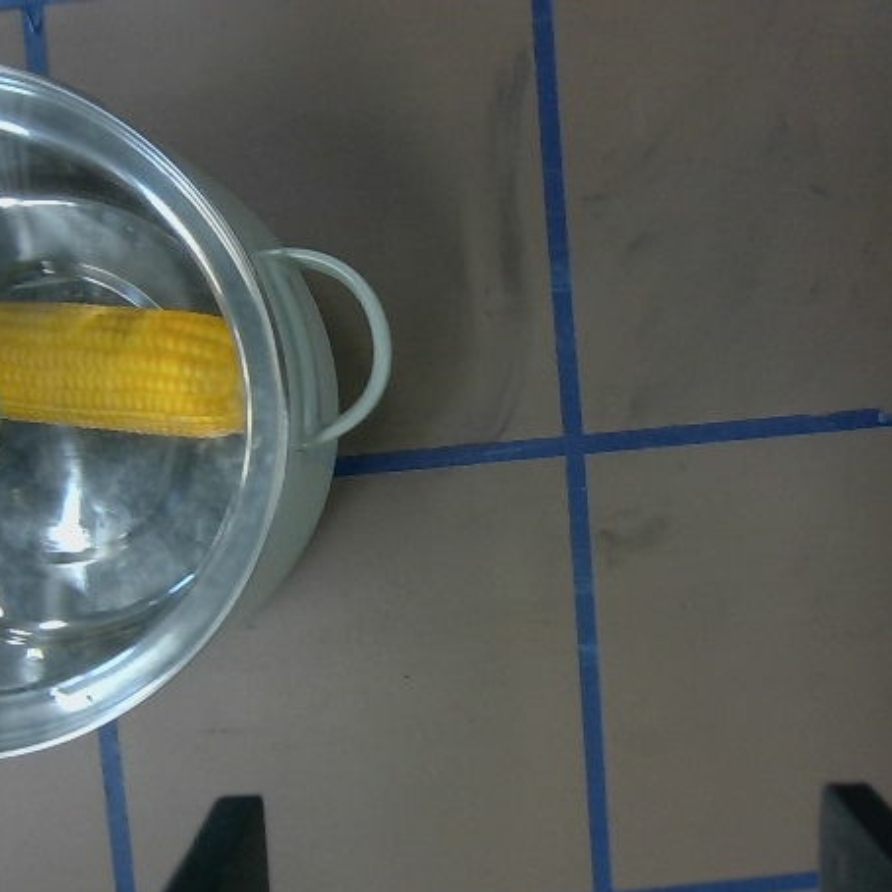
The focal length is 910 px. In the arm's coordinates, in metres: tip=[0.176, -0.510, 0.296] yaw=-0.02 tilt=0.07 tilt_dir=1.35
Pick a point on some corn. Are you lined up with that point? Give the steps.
Corn: at (146, 372)
Spot straight below the gripper: (486, 576)
Offset right in the picture ≈ -0.131 m
Offset up in the picture ≈ 0.094 m
Picture right, in the arm's axes = (cos(yaw), sin(yaw)) = (cos(-0.02), sin(-0.02)) = (1.000, -0.020)
Picture up, in the arm's axes = (-sin(yaw), cos(yaw)) = (0.020, 1.000)
Move = offset right * picture right + offset up * picture up = -0.131 * (1.000, -0.020) + 0.094 * (0.020, 1.000) = (-0.129, 0.097) m
Target = tip + move = (0.176, -0.510) + (-0.129, 0.097) = (0.047, -0.413) m
Length of the move = sqrt((-0.129)^2 + 0.097^2) = 0.161 m
Lined up (within 0.02 m)? 0.161 >= 0.02, so no
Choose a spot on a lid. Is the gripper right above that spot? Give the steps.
Lid: at (59, 462)
Spot straight below the gripper: (486, 576)
Offset right in the picture ≈ -0.189 m
Offset up in the picture ≈ 0.060 m
Picture right, in the arm's axes = (cos(yaw), sin(yaw)) = (cos(-0.02), sin(-0.02)) = (1.000, -0.020)
Picture up, in the arm's axes = (-sin(yaw), cos(yaw)) = (0.020, 1.000)
Move = offset right * picture right + offset up * picture up = -0.189 * (1.000, -0.020) + 0.060 * (0.020, 1.000) = (-0.188, 0.064) m
Target = tip + move = (0.176, -0.510) + (-0.188, 0.064) = (-0.012, -0.446) m
Length of the move = sqrt((-0.188)^2 + 0.064^2) = 0.199 m
Lined up (within 0.02 m)? 0.199 >= 0.02, so no
